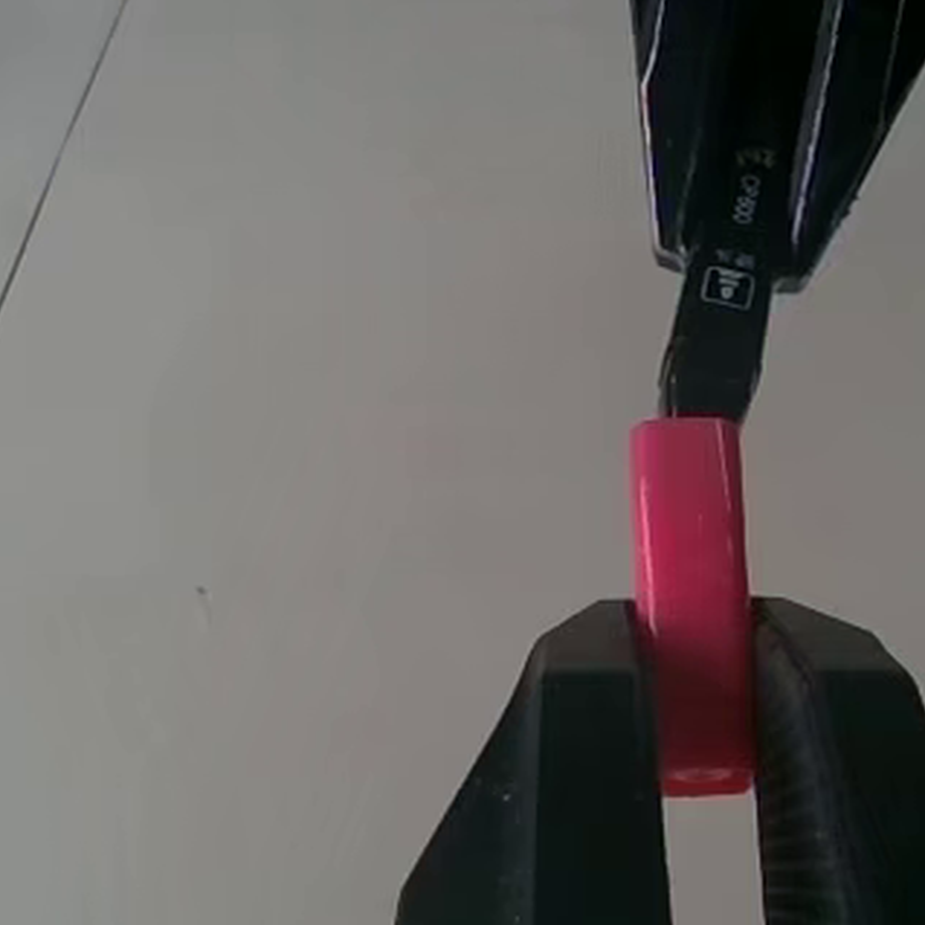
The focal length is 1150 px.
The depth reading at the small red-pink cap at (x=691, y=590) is 0.095 m.
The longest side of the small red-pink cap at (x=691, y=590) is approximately 0.032 m.
